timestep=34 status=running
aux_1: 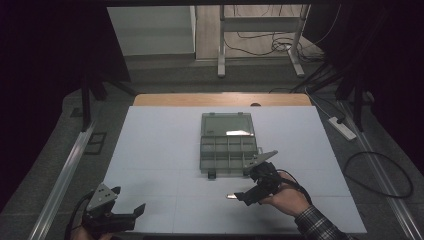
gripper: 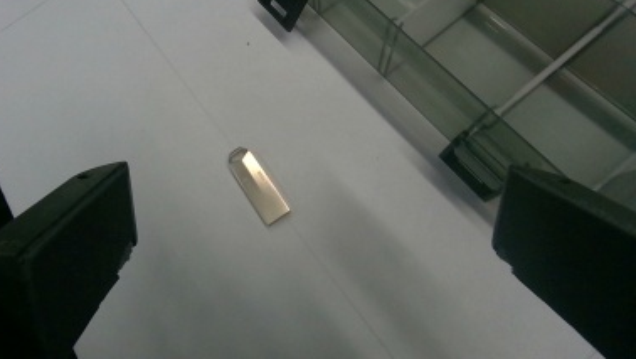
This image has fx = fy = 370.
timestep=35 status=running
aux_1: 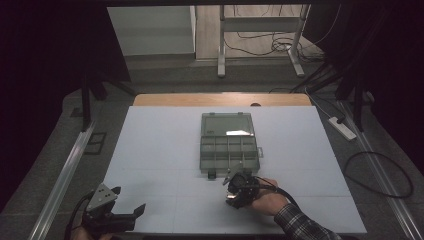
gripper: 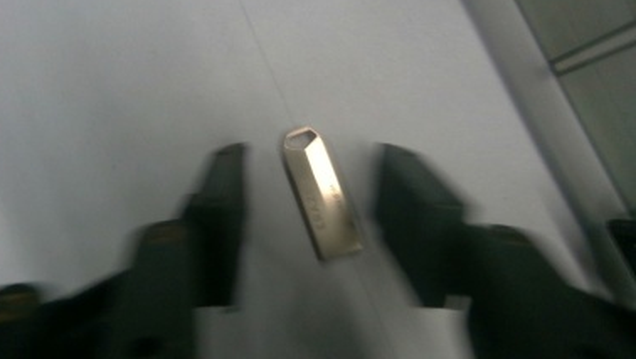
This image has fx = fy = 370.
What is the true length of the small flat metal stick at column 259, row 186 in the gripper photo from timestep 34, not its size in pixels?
1.6 inches
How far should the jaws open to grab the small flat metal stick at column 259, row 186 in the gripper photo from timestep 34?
0.5 inches
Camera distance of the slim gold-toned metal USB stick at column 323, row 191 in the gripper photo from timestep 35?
4.3 inches
